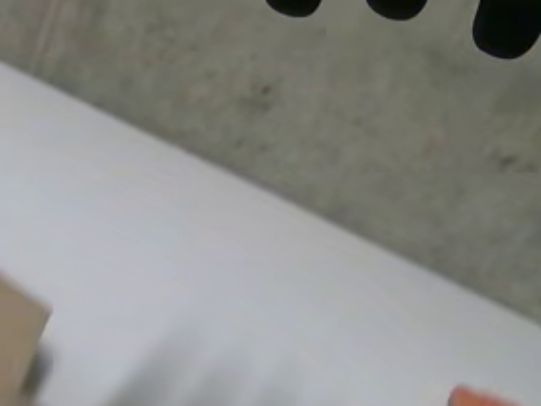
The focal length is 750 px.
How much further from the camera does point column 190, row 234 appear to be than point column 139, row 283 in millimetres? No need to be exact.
roughly 101 mm
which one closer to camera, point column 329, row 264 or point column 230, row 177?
point column 329, row 264
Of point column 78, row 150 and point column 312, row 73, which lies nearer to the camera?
point column 78, row 150
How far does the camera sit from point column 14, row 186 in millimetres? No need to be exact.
roughly 441 mm
